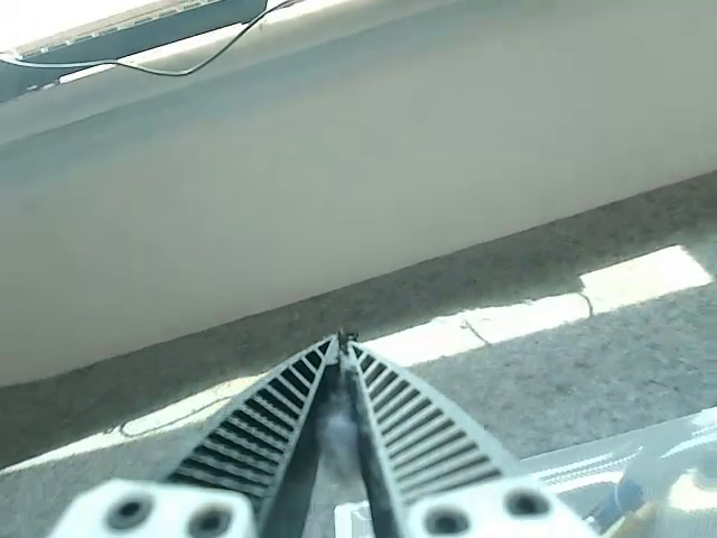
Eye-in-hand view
whats closer to the camera the spot at pixel (x=699, y=511) or the spot at pixel (x=215, y=159)
The spot at pixel (x=699, y=511).
The spot at pixel (x=492, y=265) is less than 30cm from camera, true? Answer yes or no.
No.
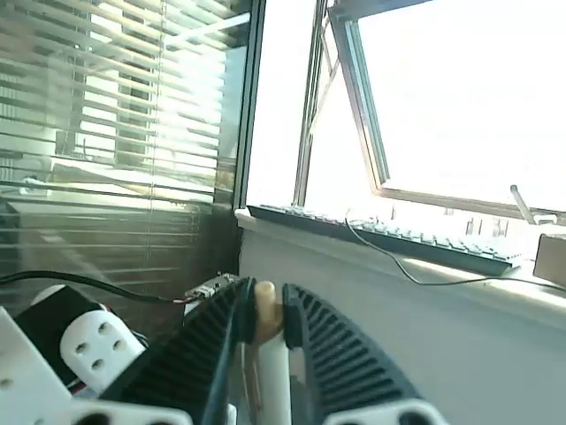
whats closer to the camera the spot at pixel (x=159, y=48) or the spot at pixel (x=388, y=397)
The spot at pixel (x=388, y=397).
The spot at pixel (x=266, y=100) is less than 200cm from camera, true? Answer yes or no.
Yes.
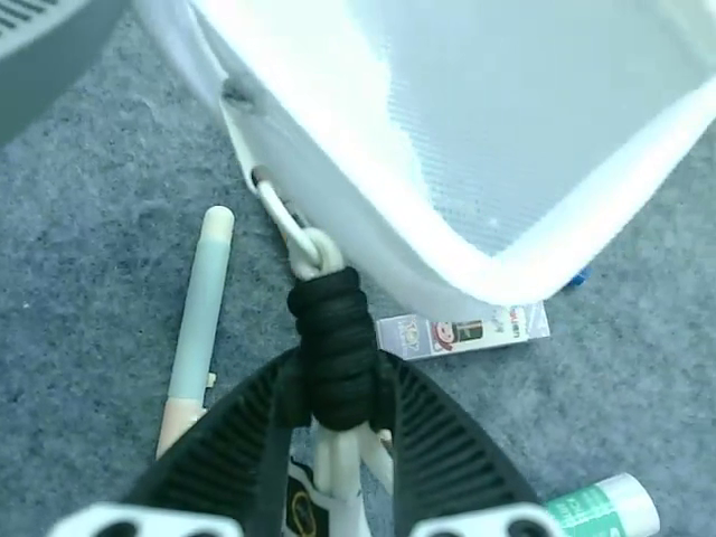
whats closer to the camera the spot at pixel (x=340, y=160) or the spot at pixel (x=518, y=356)
The spot at pixel (x=340, y=160).
The spot at pixel (x=227, y=176) is less than 10cm from camera, true? Answer yes or no.
No.
